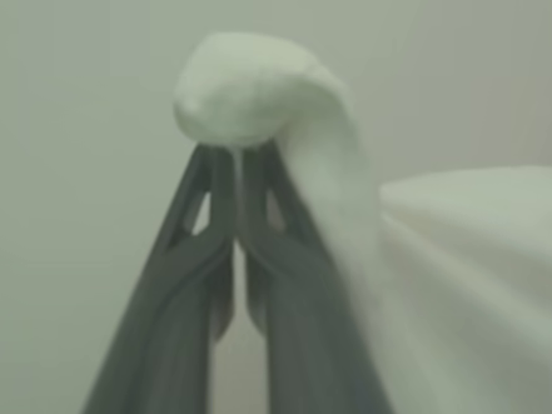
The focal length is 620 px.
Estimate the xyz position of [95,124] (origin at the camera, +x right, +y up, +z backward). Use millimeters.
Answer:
(-74, 34, -248)

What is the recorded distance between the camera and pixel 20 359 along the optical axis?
252 mm

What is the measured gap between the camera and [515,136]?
0.876 ft

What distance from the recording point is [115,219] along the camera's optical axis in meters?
0.251

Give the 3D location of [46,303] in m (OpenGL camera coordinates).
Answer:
(-0.091, -0.038, -0.251)

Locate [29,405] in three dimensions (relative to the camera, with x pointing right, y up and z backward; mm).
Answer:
(-97, -77, -255)

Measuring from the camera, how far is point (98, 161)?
24.9cm

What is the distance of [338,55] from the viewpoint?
276 mm

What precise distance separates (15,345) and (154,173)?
3.40 inches

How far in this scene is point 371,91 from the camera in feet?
0.934

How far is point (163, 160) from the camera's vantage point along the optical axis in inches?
9.90

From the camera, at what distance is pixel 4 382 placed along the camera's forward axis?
0.829 ft

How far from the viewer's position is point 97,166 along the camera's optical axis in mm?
249
